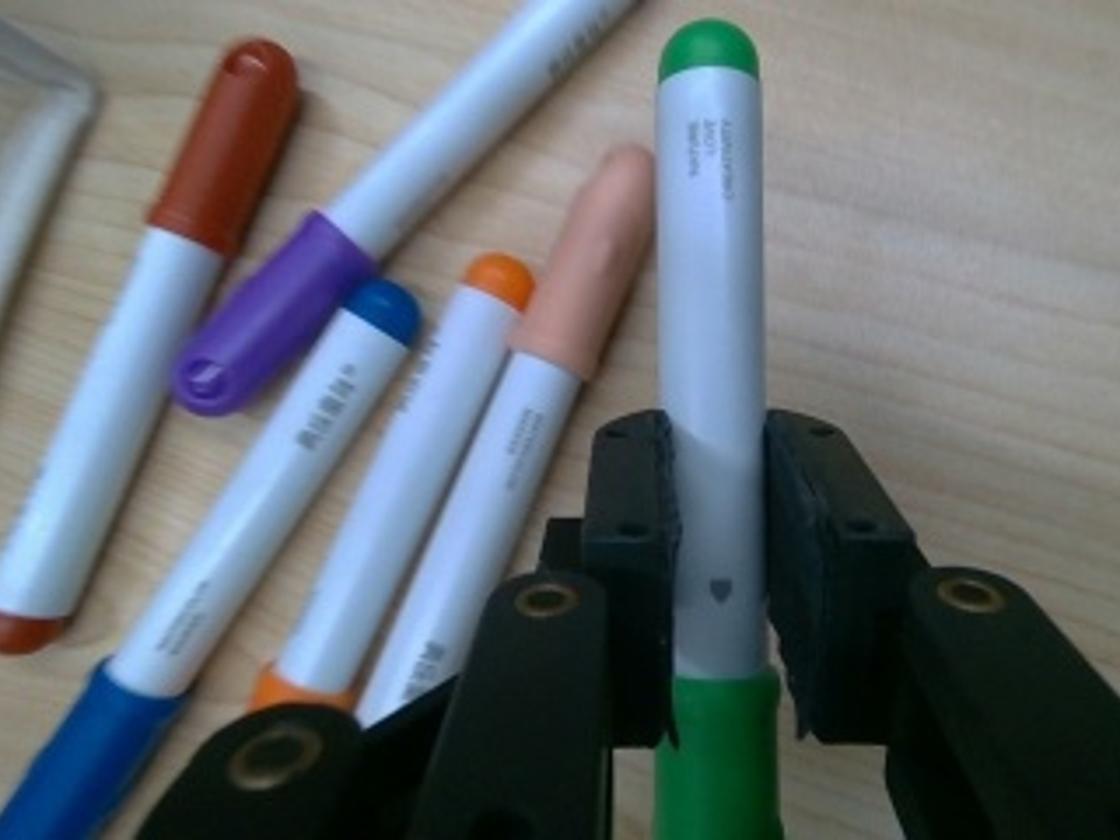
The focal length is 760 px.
**How much is the width of the orange marker at (201, 215)?**
The orange marker at (201, 215) has a width of 0.014 m.

**Quick one: the orange marker at (201, 215) or the magenta-capped marker at (260, 330), which is bigger?**
Out of the orange marker at (201, 215) and the magenta-capped marker at (260, 330), the one that is bigger in person is the orange marker.

**Can I get the width of the magenta-capped marker at (260, 330)?**
For the magenta-capped marker at (260, 330), the width is 0.017 m.

**Depth of the green marker at (715, 771) from the viewer?**
Measured from the camera, the green marker at (715, 771) is 0.094 m away.

**Let me know the depth of the magenta-capped marker at (260, 330).**
The distance from the camera to the magenta-capped marker at (260, 330) comes out to 0.150 m.

